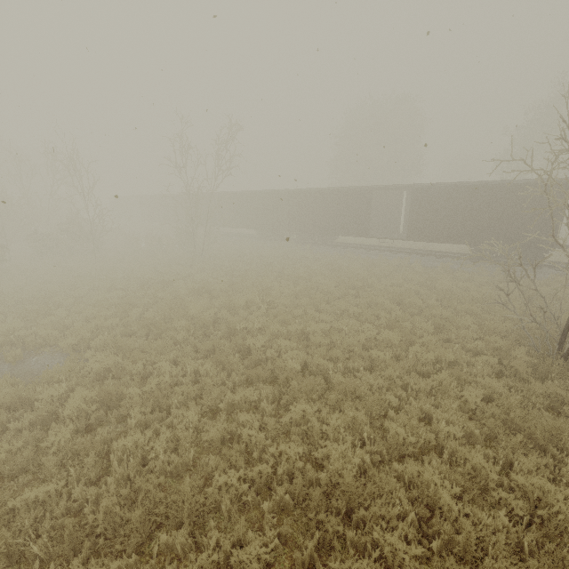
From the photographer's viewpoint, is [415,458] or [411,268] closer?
[415,458]

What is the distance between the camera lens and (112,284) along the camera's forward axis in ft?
48.3

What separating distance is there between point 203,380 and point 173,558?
3756mm

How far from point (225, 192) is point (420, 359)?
1118 inches

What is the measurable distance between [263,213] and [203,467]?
2521cm

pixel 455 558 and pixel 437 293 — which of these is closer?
pixel 455 558

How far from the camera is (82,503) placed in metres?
4.57

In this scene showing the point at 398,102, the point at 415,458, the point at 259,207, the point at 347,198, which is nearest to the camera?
the point at 415,458

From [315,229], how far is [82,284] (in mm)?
17344

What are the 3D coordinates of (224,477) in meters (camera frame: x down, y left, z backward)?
(3.21, 1.00, -4.72)

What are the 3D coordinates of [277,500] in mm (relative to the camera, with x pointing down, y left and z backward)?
(3406, 105, -4477)

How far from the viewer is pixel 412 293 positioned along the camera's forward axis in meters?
13.0

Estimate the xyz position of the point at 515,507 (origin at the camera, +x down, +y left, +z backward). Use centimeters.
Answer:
(330, -341, -421)

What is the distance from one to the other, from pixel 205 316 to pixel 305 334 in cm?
389

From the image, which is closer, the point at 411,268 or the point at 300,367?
the point at 300,367

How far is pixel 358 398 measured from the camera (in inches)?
272

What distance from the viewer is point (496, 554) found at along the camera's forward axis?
376 cm

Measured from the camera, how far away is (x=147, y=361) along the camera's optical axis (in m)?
8.45

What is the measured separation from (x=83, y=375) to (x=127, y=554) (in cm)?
532

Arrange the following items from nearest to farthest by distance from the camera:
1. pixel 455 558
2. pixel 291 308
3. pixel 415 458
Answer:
1. pixel 455 558
2. pixel 415 458
3. pixel 291 308

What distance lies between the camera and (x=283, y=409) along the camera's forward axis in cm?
628

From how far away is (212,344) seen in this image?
8.76m

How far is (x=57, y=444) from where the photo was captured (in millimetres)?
5355
